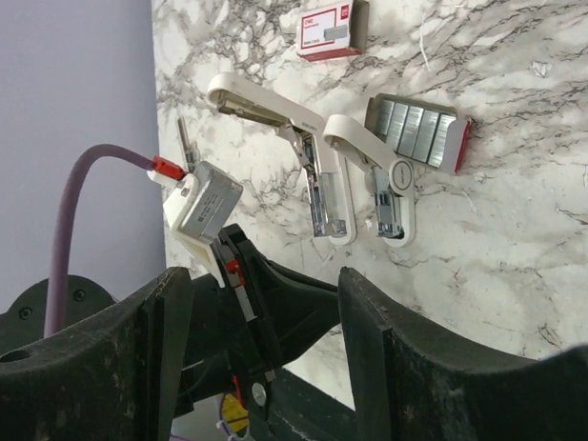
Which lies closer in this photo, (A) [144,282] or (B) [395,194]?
(B) [395,194]

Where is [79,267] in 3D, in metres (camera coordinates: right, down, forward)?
(-0.373, 0.081, 0.701)

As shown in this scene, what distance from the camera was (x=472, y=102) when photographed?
0.27 metres

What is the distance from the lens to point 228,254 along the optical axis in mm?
274

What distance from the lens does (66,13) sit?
659 millimetres

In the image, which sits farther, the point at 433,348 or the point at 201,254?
the point at 201,254

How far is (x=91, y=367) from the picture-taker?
0.07 m

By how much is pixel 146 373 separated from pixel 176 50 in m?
0.62

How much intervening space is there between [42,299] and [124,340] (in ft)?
0.51

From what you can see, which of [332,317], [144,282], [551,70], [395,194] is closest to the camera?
[551,70]

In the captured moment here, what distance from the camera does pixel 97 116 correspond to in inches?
27.51

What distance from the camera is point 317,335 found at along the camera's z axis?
327 mm

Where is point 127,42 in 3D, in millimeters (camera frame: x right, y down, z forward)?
(-295, -315, 719)

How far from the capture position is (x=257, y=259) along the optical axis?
0.28 metres

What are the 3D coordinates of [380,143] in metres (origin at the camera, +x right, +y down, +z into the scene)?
(0.059, -0.053, 0.288)

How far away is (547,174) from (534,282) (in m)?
0.06

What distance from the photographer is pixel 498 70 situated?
25.3 cm

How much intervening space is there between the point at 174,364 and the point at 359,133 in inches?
7.84

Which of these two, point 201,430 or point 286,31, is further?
point 201,430

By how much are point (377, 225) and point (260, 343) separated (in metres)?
0.12

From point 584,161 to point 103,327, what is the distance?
243 mm

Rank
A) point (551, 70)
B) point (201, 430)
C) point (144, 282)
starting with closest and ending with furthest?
point (551, 70)
point (201, 430)
point (144, 282)

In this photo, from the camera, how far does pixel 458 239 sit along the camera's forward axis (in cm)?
28.4
